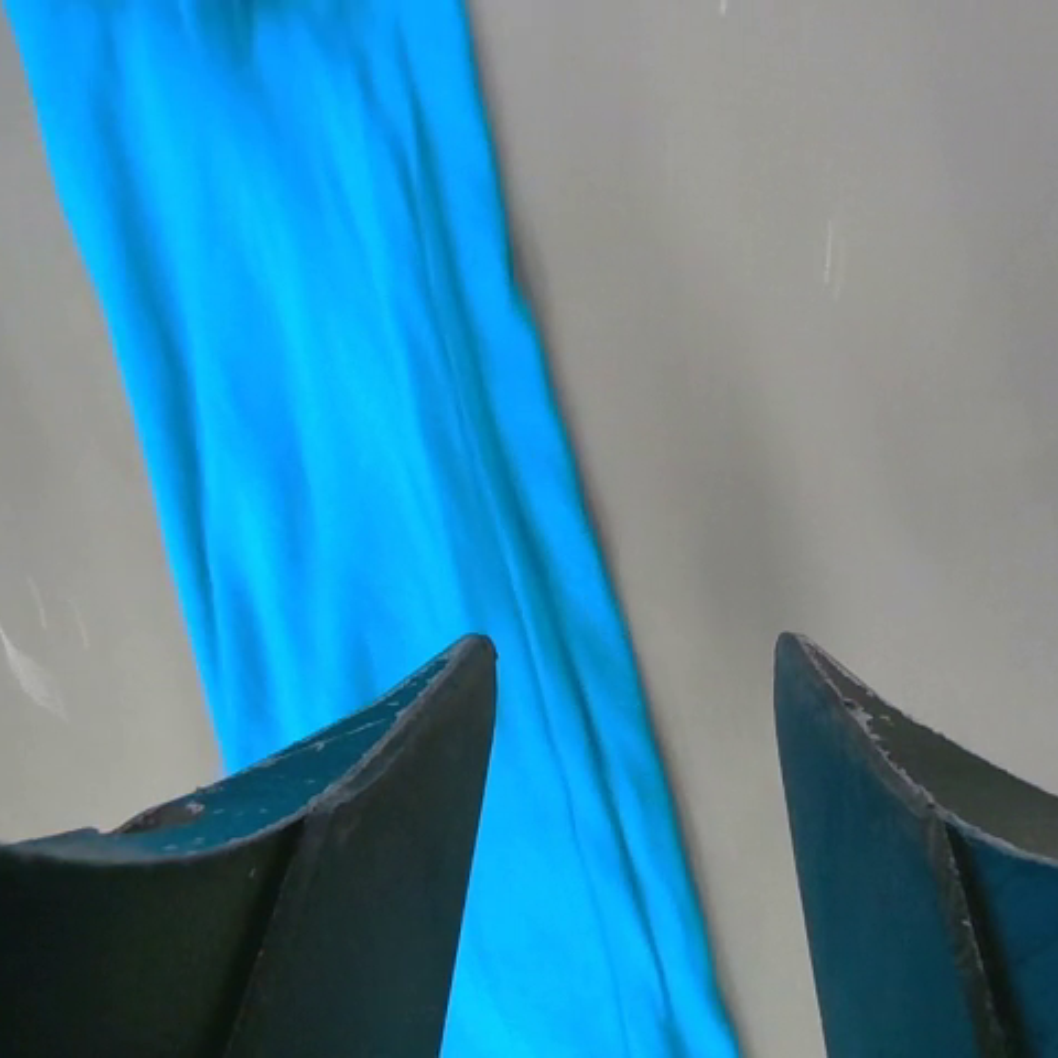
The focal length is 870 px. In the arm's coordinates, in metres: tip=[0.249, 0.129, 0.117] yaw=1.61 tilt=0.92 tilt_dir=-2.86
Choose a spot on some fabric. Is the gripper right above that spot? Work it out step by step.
Fabric: at (274, 175)
Going straight down, the gripper lands at: (747, 610)
Error right in the picture: about -0.149 m
Error up in the picture: about 0.136 m
Picture right, in the arm's axes = (cos(yaw), sin(yaw)) = (cos(1.61), sin(1.61)) = (-0.039, 0.999)
Picture up, in the arm's axes = (-sin(yaw), cos(yaw)) = (-0.999, -0.039)
Move = error right * picture right + error up * picture up = -0.149 * (-0.039, 0.999) + 0.136 * (-0.999, -0.039) = (-0.130, -0.154) m
Goal = tip + move = (0.249, 0.129) + (-0.130, -0.154) = (0.119, -0.025) m
Distance to move = sqrt((-0.130)^2 + (-0.154)^2) = 0.202 m
Lined up (within 0.02 m)? 0.202 >= 0.02, so no
